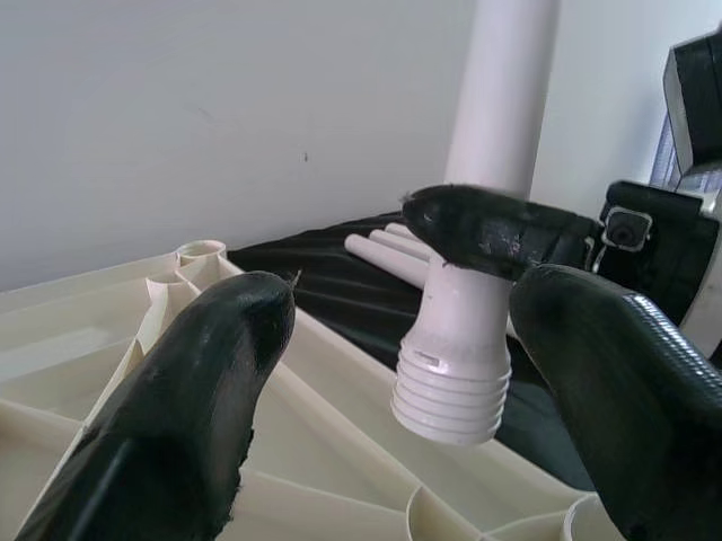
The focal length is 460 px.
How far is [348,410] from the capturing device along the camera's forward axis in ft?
0.967

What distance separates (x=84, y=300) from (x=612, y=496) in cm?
47.6

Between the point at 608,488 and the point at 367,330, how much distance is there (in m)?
0.366

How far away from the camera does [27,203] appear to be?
0.441m

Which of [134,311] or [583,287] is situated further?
[134,311]

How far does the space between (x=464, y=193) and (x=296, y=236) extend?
0.534 meters

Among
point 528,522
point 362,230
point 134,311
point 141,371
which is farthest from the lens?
point 362,230

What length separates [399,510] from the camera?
225mm

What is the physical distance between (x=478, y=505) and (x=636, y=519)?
0.171 m

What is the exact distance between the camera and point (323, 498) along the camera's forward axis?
0.756 feet

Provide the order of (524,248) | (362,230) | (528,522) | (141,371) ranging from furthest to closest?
1. (362,230)
2. (528,522)
3. (524,248)
4. (141,371)

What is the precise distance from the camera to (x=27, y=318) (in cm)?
40.3

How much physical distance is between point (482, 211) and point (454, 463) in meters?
0.160

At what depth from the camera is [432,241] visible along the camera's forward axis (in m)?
0.154

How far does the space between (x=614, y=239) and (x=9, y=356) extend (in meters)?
0.430

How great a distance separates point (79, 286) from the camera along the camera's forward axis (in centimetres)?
45.5

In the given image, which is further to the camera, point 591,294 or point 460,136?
point 460,136

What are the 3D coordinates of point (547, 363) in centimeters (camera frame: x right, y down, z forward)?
(3.6, 1.8, 8.8)

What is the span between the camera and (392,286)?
53.9 centimetres

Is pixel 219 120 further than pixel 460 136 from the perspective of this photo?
Yes

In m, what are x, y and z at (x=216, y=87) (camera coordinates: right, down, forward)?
(-0.173, -0.212, 0.530)

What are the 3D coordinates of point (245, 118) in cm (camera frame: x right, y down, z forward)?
(-14.8, -18.6, 56.6)

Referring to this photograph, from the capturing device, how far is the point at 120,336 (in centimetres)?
39.9
